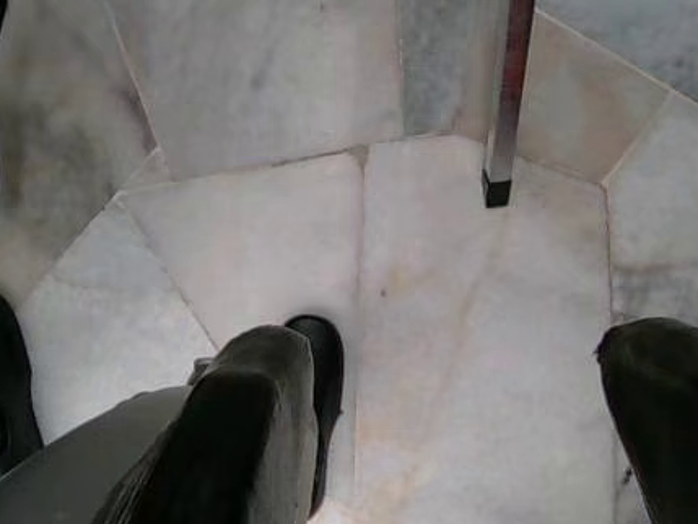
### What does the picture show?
A downward view of a pale stone-tiled floor with dark gripper parts along the lower edge and a shiny metal leg with a black tip near the top.

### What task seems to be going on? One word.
Unclear

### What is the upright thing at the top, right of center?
A metal leg with a black tip

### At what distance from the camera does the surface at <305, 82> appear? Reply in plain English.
It's 64.5 centimeters away.

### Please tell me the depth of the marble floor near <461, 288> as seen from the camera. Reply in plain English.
I'd say 64.2 centimeters.

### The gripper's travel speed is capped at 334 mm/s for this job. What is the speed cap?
The travel speed is capped at 334 mm/s.

